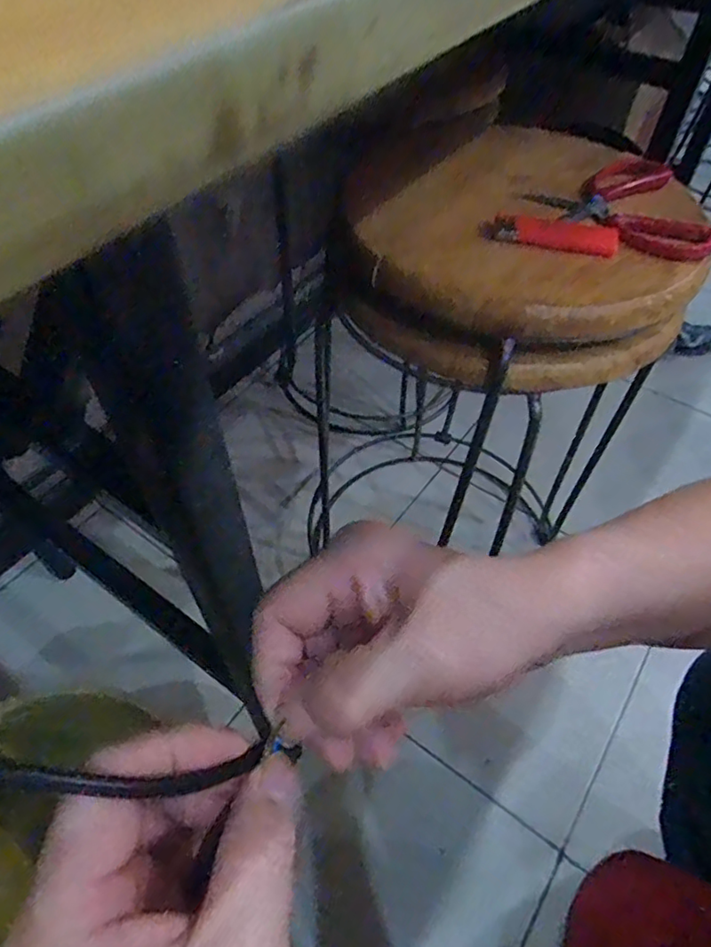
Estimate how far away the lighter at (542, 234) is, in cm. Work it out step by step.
Edges: (483, 223), (619, 244)
Real size ≈ 9.7 cm
Size in the image = √((619 - 483)² + (244 - 223)²) = 138 px
Focal length ≈ 580 px
Depth = focal length · real size / size in the image = 580 · 9.7 / 138 = 40.8 cm
